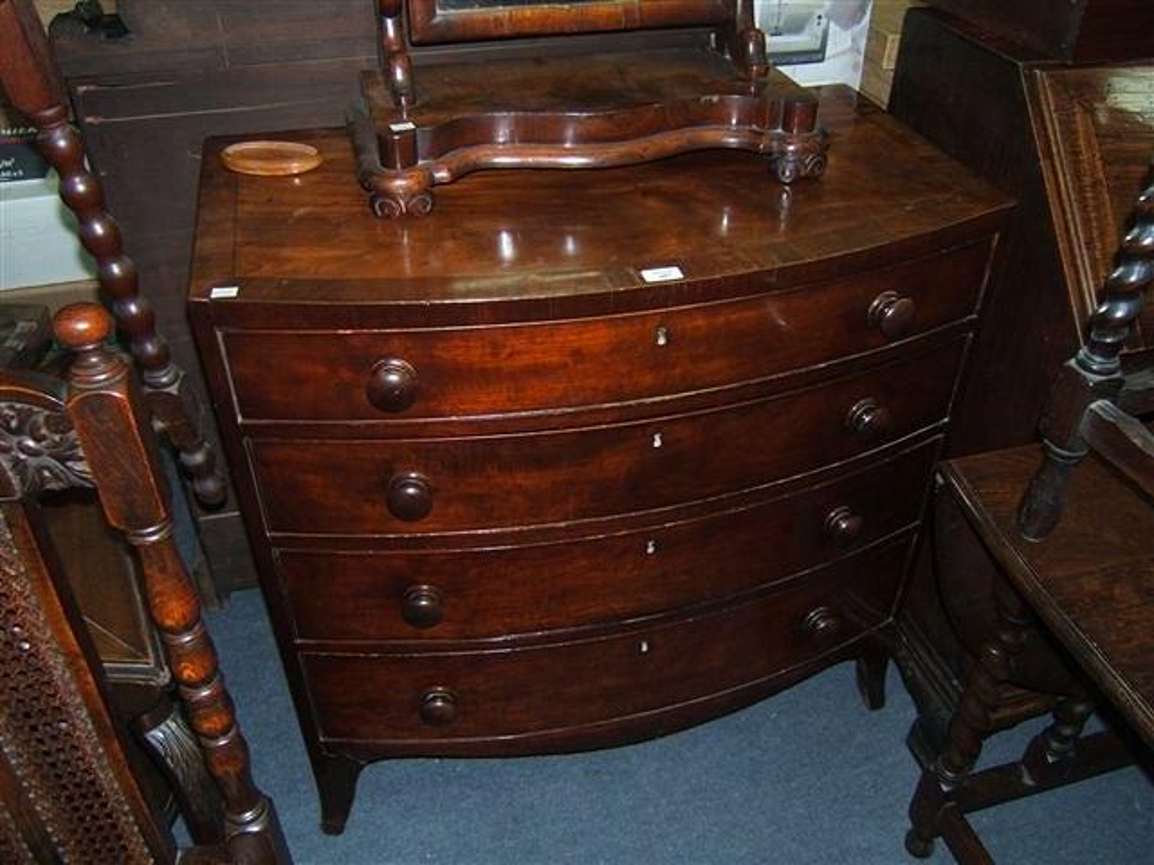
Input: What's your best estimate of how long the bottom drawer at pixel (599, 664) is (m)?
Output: 0.86 meters
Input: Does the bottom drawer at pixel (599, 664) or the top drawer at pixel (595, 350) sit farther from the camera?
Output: the bottom drawer
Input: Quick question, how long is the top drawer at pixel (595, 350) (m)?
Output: 0.92 meters
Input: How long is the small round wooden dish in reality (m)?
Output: 0.14 meters
